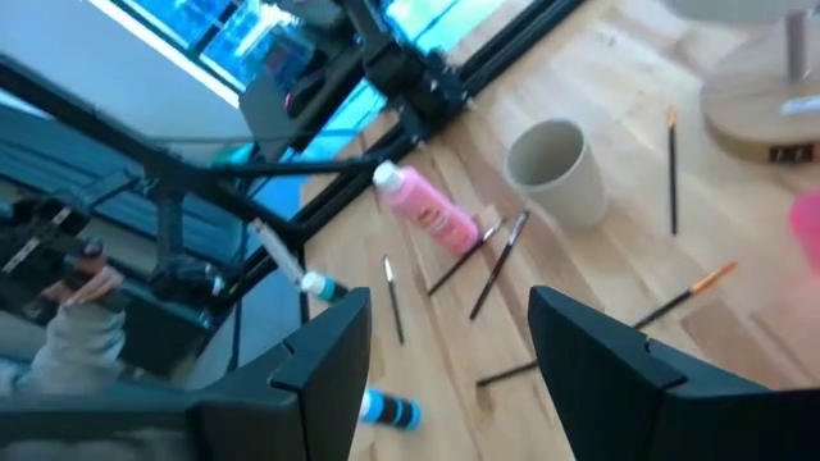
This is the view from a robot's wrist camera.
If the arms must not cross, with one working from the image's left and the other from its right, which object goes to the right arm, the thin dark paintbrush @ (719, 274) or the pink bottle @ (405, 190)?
The thin dark paintbrush.
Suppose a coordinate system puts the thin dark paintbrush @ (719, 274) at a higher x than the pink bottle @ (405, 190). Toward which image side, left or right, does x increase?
Right.
